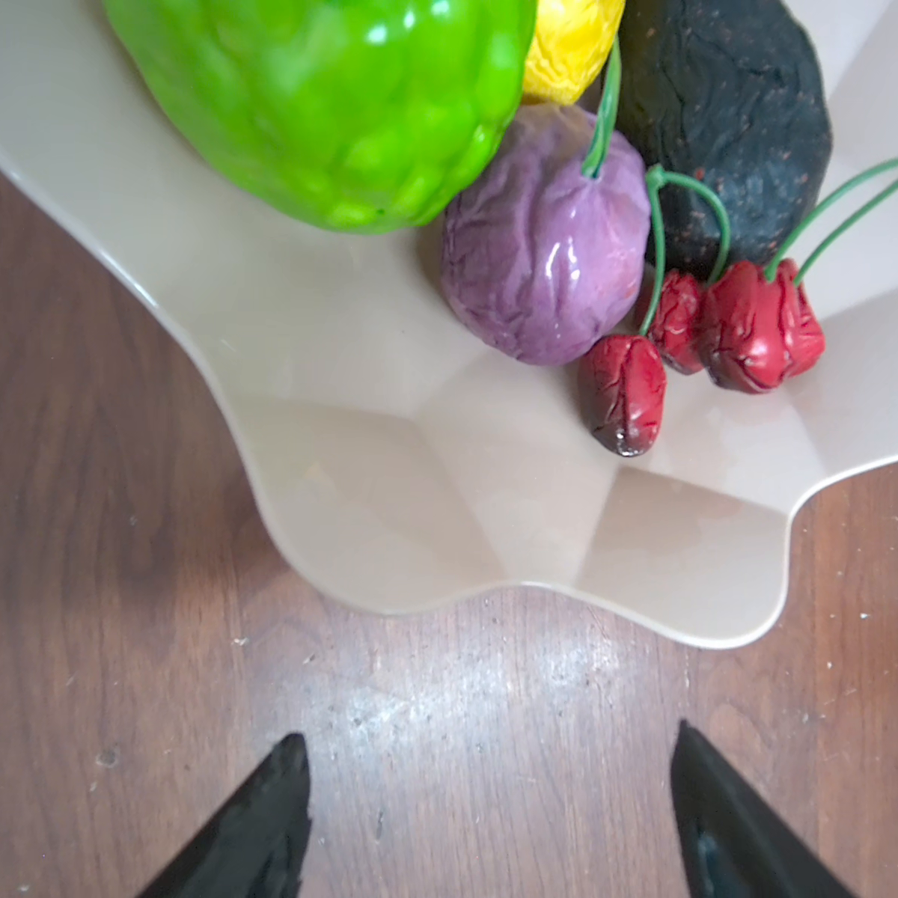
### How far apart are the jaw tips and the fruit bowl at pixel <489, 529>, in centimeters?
Approx. 4.7 centimeters.

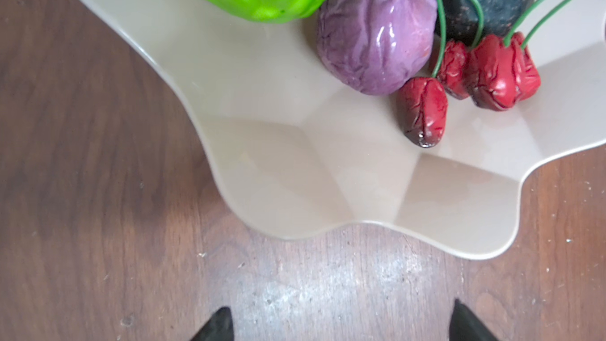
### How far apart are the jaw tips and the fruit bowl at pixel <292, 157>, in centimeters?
Approx. 5.9 centimeters.

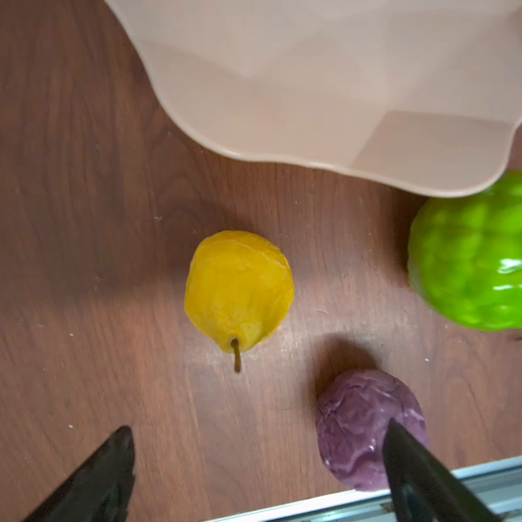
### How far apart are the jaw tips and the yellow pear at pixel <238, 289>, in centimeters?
Approx. 5.0 centimeters.

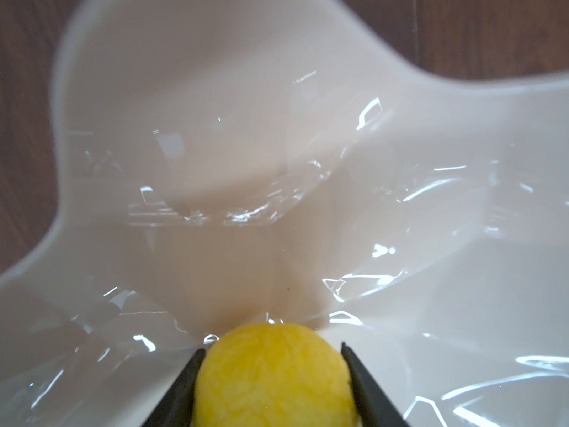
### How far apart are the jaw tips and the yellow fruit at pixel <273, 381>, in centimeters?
Approx. 2.9 centimeters.

